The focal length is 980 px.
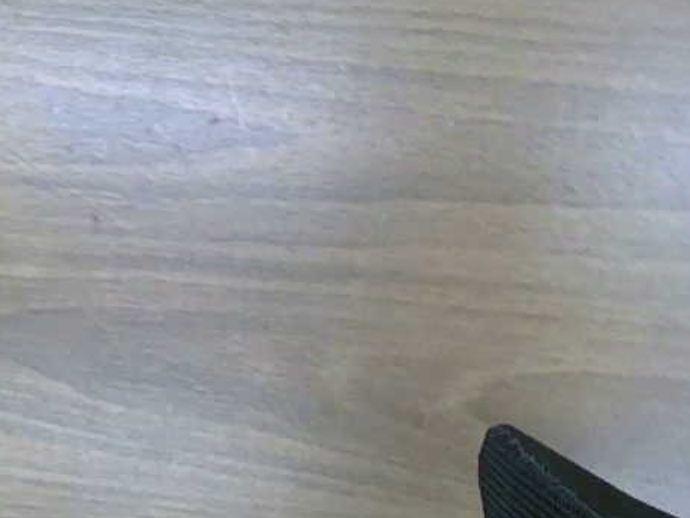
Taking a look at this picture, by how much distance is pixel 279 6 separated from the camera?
27.4 cm

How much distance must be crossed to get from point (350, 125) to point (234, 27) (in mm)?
43

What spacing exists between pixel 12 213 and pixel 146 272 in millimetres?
47

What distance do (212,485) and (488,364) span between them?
0.09 metres

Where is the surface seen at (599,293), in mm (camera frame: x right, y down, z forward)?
(66, 9, 266)

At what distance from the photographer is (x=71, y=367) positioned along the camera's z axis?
29.2 centimetres

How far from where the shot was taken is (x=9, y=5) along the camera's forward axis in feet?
0.94

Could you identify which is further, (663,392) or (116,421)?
(116,421)

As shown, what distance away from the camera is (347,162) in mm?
274

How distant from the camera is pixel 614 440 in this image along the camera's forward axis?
0.27 m

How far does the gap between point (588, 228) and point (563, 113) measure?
0.03m

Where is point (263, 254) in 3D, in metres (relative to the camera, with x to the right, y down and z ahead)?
(-0.024, -0.001, 0.280)

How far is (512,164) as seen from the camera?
26.8cm

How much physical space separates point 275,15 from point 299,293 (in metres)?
0.08

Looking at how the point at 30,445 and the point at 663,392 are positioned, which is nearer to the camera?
the point at 663,392

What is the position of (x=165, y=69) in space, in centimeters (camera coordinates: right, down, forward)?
(-5.2, -5.4, 28.1)

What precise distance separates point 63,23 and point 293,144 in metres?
0.08

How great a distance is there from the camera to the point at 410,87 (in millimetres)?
270

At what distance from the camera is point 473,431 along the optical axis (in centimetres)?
27.4

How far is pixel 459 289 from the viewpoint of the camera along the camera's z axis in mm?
272
